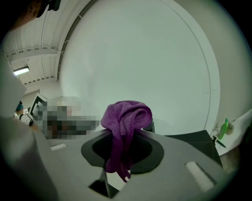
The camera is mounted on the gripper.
Of the point at column 162, row 100 and the cloth at column 126, row 117, which has the smaller depth? the cloth at column 126, row 117
Let me know whether the point at column 130, row 64 is farther from the camera than 0.5 m. Return a boolean. false
Is it the point at column 78, row 77 or the point at column 87, row 52 that's farther from the camera? the point at column 78, row 77
What's the distance to the point at column 126, row 83 from the camera position? approximately 0.398 m
Which has the larger distance to the camera, the point at column 90, row 52 or the point at column 107, row 59? the point at column 90, row 52
What is the true 3D distance from the cloth at column 126, row 117 to the point at column 87, row 52? approximately 0.788 m
